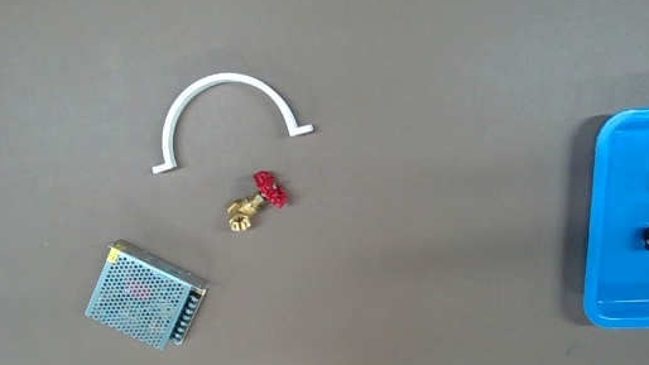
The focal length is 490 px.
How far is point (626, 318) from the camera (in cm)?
60.3
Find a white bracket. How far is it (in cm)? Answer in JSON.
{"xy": [222, 78], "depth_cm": 57.9}
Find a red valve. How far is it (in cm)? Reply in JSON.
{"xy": [273, 192], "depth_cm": 57.4}
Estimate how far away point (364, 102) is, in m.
0.590
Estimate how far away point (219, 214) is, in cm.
62.5
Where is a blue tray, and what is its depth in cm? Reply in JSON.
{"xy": [635, 287], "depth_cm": 62.2}
